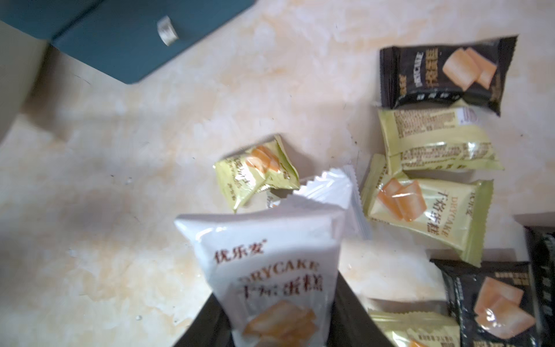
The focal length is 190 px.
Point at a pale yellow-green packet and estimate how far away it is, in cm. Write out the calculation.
Position in the image: (259, 170)
Edges: (221, 191), (289, 160)
Apparent span = sqrt((289 - 221)**2 + (191 - 160)**2) = 75 px
Actual span ~ 6.9 cm
Distance = focal length * actual span / apparent span = 190 * 6.9 / 75 = 17.5 cm
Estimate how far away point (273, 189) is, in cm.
17.7
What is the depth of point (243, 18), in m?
0.220
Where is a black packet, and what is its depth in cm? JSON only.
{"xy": [415, 80], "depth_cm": 14.9}
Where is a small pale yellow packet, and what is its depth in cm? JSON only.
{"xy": [413, 329], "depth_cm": 13.1}
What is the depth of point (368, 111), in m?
0.174
